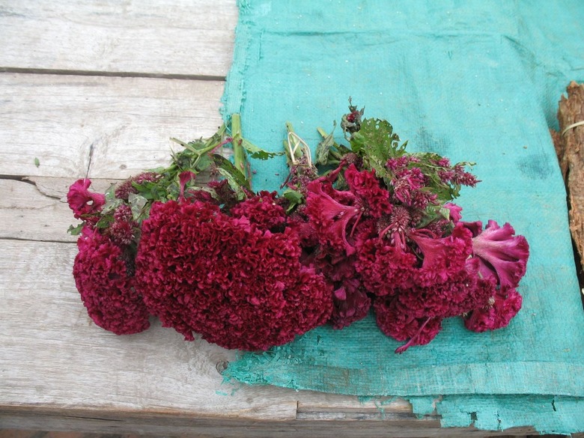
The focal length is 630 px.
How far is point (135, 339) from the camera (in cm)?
56.5
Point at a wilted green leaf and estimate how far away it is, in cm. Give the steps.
Location: (257, 150)
Edges: (241, 144), (282, 154)
Apparent span = √((282 − 241)² + (154 − 144)²) = 42 px
Physical span ≈ 4.0 cm
Depth = focal length × physical span / apparent span = 630 × 4.0 / 42 = 60.0 cm
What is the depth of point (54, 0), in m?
0.722
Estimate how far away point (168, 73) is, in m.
0.685
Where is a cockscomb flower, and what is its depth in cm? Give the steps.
Location: (227, 278)
Edges: (141, 242), (328, 317)
Apparent span = √((328 − 141)² + (317 − 242)²) = 201 px
Physical span ≈ 15.3 cm
Depth = focal length × physical span / apparent span = 630 × 15.3 / 201 = 48.0 cm
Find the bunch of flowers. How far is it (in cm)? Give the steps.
Location: (296, 244)
Edges: (79, 244), (525, 244)
Apparent span = 525 − 79 = 446 px
Physical span ≈ 35.5 cm
Depth = focal length × physical span / apparent span = 630 × 35.5 / 446 = 50.1 cm
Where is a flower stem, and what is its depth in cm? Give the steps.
Location: (237, 144)
Edges: (234, 114), (242, 174)
Apparent span = √((242 − 234)² + (174 − 114)²) = 61 px
Physical span ≈ 5.8 cm
Depth = focal length × physical span / apparent span = 630 × 5.8 / 61 = 59.9 cm
